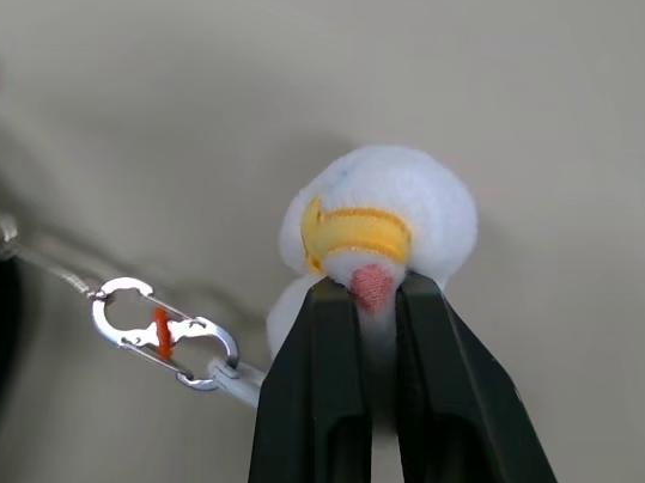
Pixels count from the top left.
Question: What is the true 3D distance from the spot at (54, 166) to the spot at (17, 170) (millimetres)?
Answer: 10 mm.

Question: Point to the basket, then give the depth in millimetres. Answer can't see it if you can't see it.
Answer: can't see it

Question: Next: the spot at (429, 181) or the spot at (103, 267), which is closer to the camera?
Answer: The spot at (429, 181).

